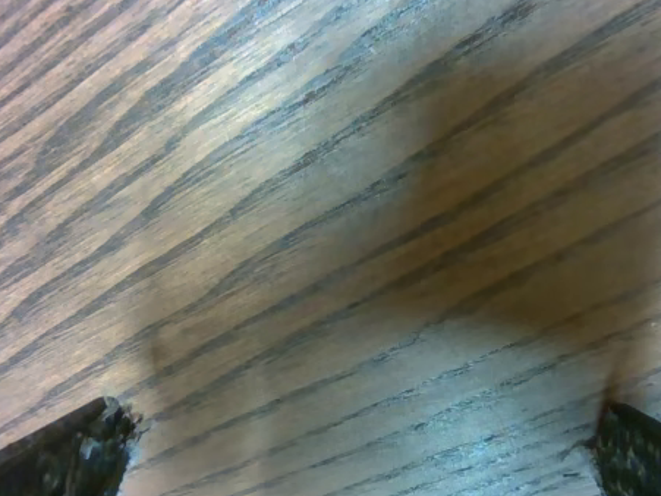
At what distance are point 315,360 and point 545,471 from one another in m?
0.056

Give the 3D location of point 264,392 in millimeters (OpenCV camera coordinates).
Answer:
(-15, 33, 109)

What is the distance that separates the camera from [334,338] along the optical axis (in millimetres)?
101

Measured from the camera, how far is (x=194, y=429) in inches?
4.57

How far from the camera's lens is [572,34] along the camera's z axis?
2.94 inches

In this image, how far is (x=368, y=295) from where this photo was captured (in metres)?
0.096

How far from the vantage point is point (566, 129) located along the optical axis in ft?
0.259

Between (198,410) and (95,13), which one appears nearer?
(95,13)

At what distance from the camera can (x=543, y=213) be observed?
0.084 meters

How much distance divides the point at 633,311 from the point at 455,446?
4.7 cm

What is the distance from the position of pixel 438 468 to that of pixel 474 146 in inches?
2.80

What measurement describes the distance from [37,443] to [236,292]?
1.67 inches

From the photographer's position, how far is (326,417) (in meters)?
0.107

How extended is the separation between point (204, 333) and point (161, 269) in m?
0.017

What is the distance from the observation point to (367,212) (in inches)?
3.59

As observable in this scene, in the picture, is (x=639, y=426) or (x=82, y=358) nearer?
(x=639, y=426)

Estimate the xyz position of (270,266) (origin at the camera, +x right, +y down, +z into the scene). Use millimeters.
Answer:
(-12, 4, 99)

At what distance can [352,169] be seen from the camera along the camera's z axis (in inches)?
3.53

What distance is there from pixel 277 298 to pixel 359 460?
43mm

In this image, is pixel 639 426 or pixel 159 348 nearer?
pixel 639 426

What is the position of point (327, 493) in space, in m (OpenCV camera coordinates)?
(-0.001, 0.059, 0.113)
